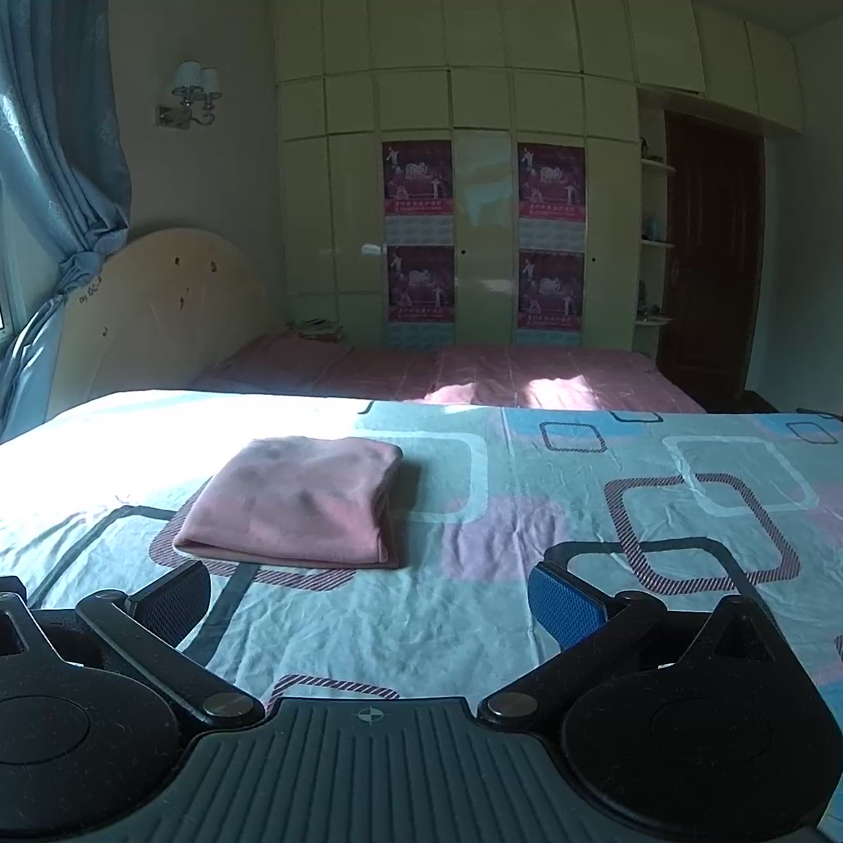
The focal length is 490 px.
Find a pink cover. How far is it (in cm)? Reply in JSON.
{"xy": [300, 502], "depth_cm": 54.9}
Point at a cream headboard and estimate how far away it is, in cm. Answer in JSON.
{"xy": [170, 305], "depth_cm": 161.4}
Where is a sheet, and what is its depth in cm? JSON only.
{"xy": [693, 510], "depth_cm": 54.7}
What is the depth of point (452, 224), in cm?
249.8
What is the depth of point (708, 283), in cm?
267.3
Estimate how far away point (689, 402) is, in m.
1.42
